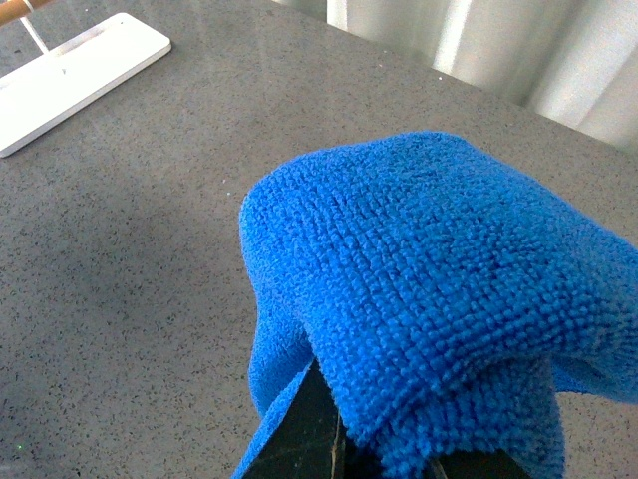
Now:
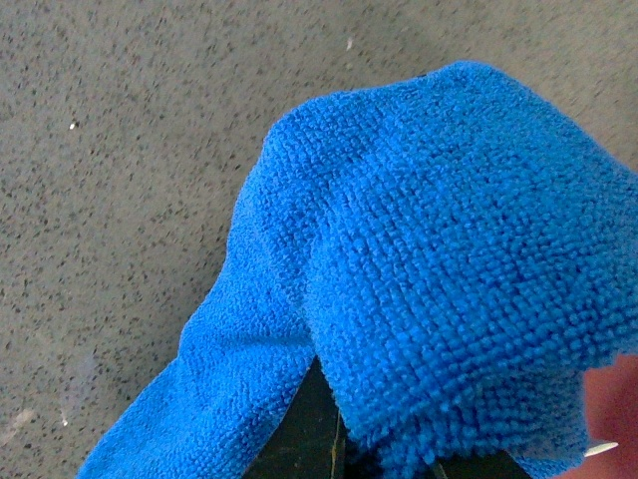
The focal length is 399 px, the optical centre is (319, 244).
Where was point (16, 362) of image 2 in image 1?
hidden
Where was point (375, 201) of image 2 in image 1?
moved
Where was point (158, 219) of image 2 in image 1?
hidden
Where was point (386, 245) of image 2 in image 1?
moved
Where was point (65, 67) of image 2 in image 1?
hidden
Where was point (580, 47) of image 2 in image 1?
out of view
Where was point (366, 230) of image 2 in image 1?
moved
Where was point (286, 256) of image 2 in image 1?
moved
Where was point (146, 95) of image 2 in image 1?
hidden
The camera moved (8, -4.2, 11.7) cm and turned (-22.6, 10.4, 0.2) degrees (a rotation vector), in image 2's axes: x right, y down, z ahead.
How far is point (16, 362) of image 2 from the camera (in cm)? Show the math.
Same point in image 1: hidden, so can't triangulate
Estimated depth ~ 20.2 cm
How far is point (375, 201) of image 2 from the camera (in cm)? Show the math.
Same point in image 1: it moved, so can't triangulate
Estimated depth ~ 6.8 cm
